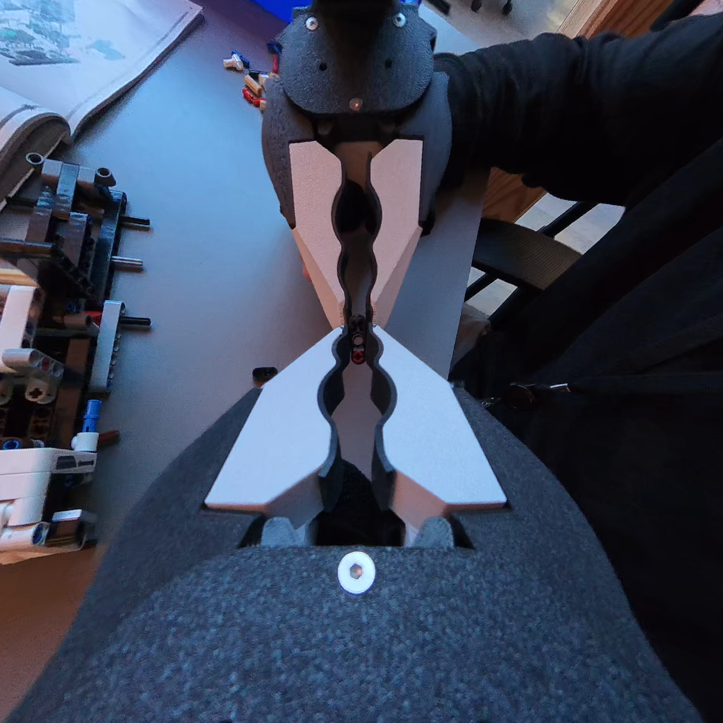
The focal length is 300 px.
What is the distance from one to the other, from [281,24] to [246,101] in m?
0.130

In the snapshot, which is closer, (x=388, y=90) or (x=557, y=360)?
(x=388, y=90)

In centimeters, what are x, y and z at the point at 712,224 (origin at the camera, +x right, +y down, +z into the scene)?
(27.5, -10.7, 23.8)

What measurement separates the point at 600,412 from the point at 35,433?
37.2 cm

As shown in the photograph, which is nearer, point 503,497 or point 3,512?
point 503,497

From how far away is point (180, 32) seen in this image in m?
0.261

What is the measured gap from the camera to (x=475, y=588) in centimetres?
4.8

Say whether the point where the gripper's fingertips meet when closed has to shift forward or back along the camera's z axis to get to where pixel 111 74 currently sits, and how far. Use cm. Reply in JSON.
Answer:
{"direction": "forward", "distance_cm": 7.4}

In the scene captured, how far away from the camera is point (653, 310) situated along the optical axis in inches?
9.79

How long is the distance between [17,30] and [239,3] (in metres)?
0.195

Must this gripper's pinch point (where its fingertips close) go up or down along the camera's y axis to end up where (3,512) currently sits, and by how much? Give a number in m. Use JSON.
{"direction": "down", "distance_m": 0.063}

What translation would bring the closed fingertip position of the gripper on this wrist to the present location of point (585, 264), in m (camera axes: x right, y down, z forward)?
(0.240, -0.089, 0.172)

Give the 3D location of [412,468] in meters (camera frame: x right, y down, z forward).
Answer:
(0.012, 0.025, 0.071)

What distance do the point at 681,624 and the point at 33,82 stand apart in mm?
539

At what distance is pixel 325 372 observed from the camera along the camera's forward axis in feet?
0.336

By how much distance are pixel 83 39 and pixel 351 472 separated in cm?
37.5

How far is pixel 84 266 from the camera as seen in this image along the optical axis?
0.175 m

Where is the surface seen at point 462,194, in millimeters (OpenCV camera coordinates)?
(107, -178, 322)

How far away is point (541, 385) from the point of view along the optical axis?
0.966 ft

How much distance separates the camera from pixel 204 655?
1.62 inches

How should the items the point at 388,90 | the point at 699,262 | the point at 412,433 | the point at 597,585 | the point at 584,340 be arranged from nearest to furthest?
1. the point at 597,585
2. the point at 412,433
3. the point at 388,90
4. the point at 699,262
5. the point at 584,340

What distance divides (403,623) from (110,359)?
19.5cm

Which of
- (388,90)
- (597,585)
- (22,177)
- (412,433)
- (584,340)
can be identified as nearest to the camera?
(597,585)

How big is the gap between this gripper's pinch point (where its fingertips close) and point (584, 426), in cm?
23.2

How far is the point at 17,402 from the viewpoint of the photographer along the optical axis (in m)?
0.145

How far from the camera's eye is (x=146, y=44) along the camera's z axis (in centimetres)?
24.6

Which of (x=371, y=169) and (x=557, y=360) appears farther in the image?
(x=557, y=360)
